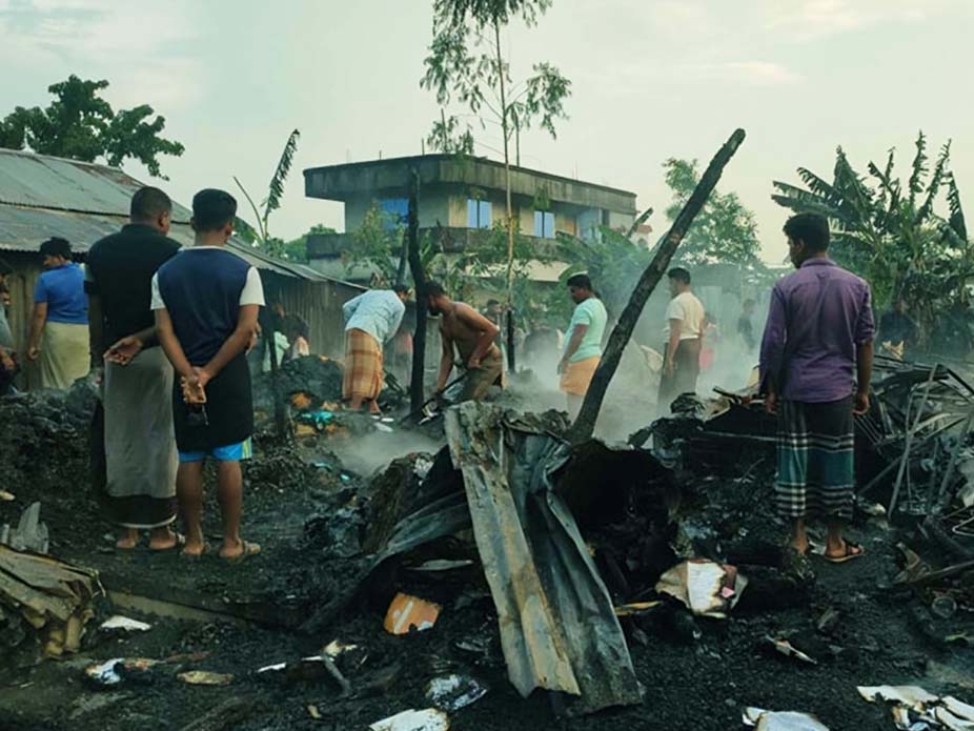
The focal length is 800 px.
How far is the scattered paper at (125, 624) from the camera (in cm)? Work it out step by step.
Edges: (101, 623), (152, 627)
Real size: about 22.2 cm
Apparent size = sqrt((152 - 101)^2 + (627 - 623)^2) = 51 px
Depth = focal length * real size / apparent size = 800 * 22.2 / 51 = 348.2 cm
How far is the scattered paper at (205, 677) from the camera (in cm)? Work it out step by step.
Edges: (177, 677), (233, 677)
Real size: about 21.2 cm
Apparent size = 233 - 177 = 56 px
Depth = focal length * real size / apparent size = 800 * 21.2 / 56 = 302.9 cm
